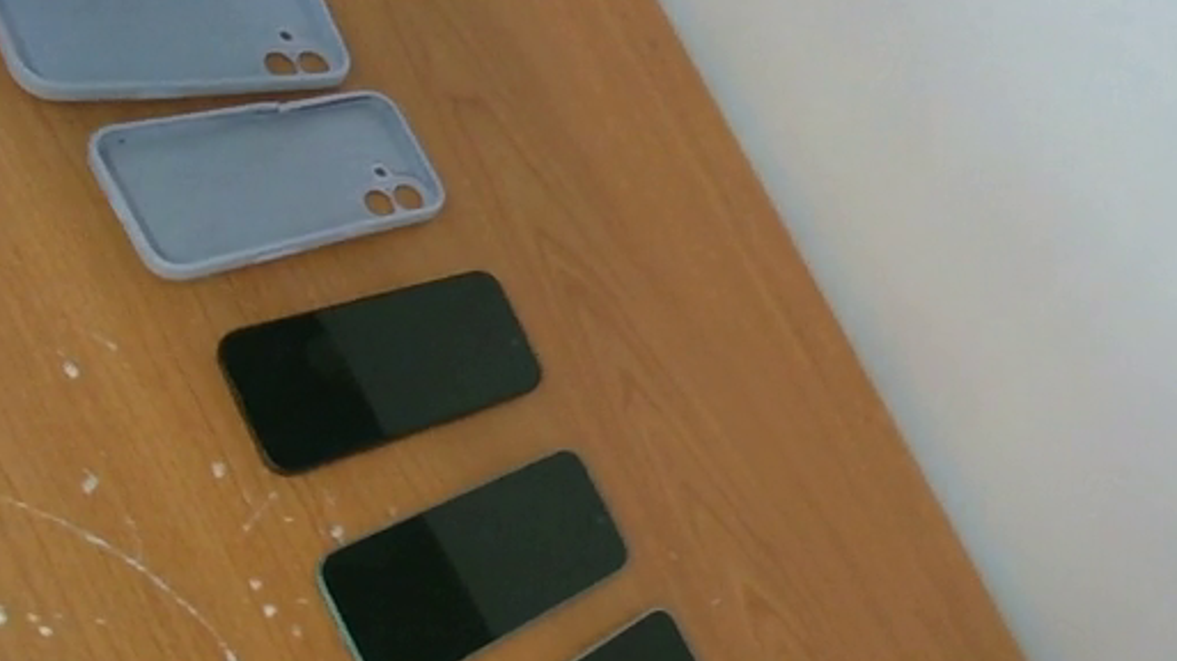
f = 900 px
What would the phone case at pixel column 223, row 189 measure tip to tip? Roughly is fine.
Probably 15 cm.

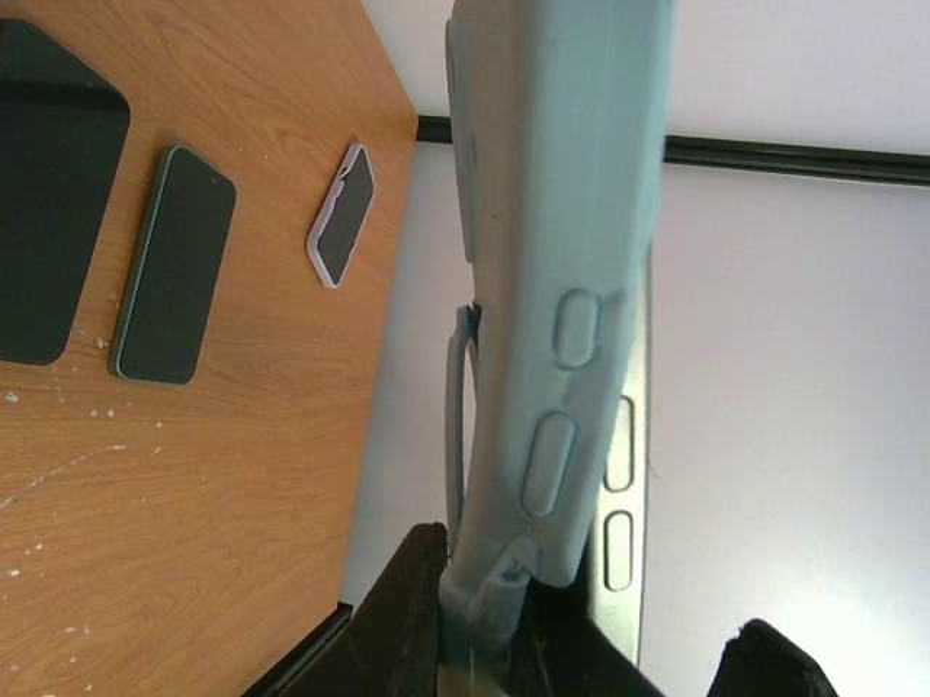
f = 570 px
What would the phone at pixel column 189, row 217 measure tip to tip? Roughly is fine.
Probably 15 cm.

